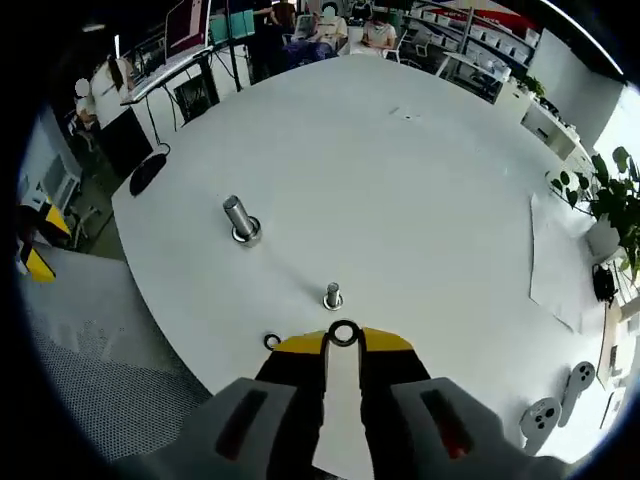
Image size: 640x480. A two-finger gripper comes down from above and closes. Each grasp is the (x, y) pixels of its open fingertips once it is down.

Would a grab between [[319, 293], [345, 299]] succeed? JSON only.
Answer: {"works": true}

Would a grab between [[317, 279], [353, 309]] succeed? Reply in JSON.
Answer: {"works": true}

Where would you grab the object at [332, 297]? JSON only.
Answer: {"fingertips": [[330, 312], [335, 281]]}

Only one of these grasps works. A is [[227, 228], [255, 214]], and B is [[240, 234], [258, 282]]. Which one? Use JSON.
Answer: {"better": "A", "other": "misses"}

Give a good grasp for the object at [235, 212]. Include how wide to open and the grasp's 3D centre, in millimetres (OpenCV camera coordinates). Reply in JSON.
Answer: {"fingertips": [[219, 216], [261, 225]], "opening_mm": 58, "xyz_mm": [-106, -19, 215]}

